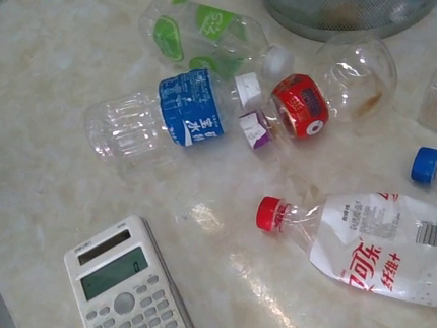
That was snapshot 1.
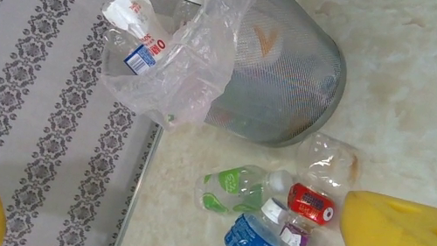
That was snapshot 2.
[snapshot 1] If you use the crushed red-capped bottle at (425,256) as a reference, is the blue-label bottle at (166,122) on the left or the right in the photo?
left

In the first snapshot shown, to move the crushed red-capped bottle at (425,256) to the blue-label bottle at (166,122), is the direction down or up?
up

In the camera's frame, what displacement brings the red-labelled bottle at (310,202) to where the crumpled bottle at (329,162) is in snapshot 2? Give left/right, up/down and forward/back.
right by 4.9 centimetres, up by 3.5 centimetres, forward by 5.6 centimetres

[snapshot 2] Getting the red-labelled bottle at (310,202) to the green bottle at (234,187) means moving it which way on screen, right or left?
left

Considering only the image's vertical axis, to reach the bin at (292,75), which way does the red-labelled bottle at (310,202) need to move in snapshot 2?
up

